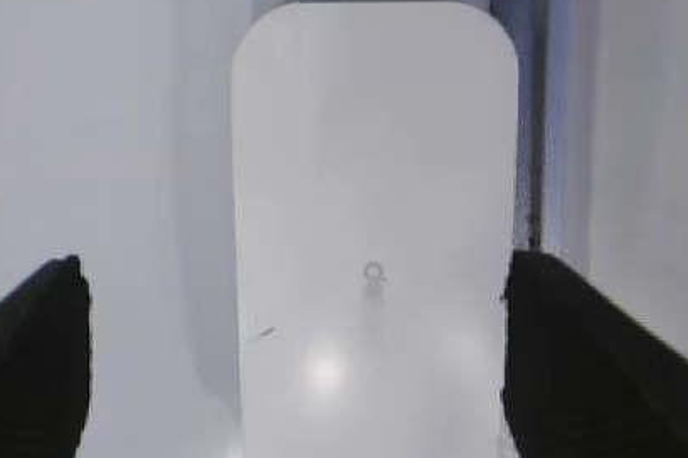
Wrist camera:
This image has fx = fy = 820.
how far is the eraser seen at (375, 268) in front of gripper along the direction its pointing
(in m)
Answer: Around 0.056 meters
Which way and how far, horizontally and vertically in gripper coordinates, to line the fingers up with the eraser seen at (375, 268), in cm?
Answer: 1.9 centimeters right and 3.1 centimeters down
